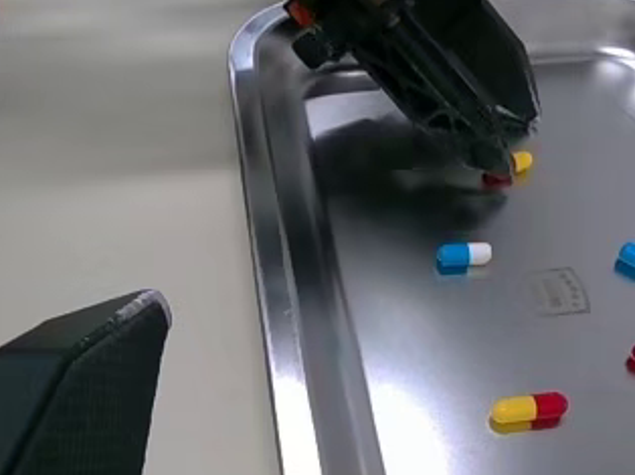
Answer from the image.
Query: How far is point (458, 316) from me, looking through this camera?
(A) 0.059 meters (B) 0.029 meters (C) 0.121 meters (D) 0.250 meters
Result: D
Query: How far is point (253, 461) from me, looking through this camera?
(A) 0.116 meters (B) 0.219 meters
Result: B
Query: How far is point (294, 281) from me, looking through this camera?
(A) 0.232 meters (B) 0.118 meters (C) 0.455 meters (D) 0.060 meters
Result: A
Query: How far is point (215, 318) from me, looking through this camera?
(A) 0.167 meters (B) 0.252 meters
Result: B
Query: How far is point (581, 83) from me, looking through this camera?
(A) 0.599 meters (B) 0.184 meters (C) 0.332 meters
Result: C
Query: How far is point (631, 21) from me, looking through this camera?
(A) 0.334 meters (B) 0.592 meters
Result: A
